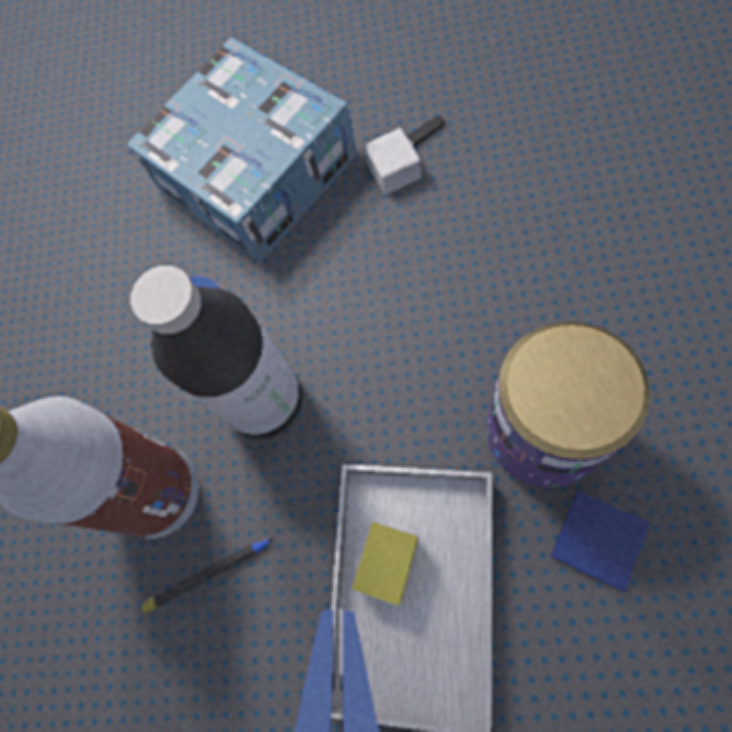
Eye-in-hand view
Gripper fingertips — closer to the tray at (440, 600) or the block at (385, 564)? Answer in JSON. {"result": "block"}
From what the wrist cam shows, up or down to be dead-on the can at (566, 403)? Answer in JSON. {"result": "up"}
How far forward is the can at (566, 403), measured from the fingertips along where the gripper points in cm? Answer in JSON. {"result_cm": 15.3}
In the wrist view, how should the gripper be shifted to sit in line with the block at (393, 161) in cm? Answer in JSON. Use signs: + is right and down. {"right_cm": 4.1, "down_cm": -16.3}
